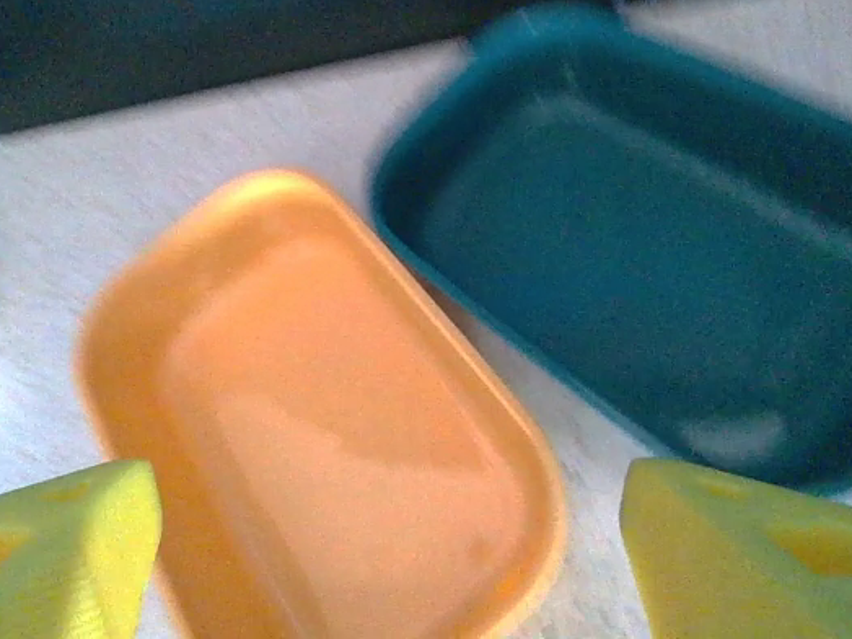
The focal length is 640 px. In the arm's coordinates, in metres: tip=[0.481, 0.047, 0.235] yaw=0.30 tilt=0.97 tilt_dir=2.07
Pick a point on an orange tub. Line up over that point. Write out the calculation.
Orange tub: at (360, 488)
Going straight down, the gripper lands at: (520, 553)
Error right in the image: about -0.077 m
Error up in the image: about 0.031 m
Image right, in the arm's axes = (cos(yaw), sin(yaw)) = (cos(0.30), sin(0.30)) = (0.955, 0.296)
Image up, in the arm's axes = (-sin(yaw), cos(yaw)) = (-0.296, 0.955)
Move = error right * image right + error up * image up = -0.077 * (0.955, 0.296) + 0.031 * (-0.296, 0.955) = (-0.083, 0.007) m
New position = tip + move = (0.481, 0.047) + (-0.083, 0.007) = (0.398, 0.054) m
Distance to move = sqrt((-0.083)^2 + 0.007^2) = 0.083 m
Lined up before the move (within 0.02 m)? 0.083 >= 0.02, so no
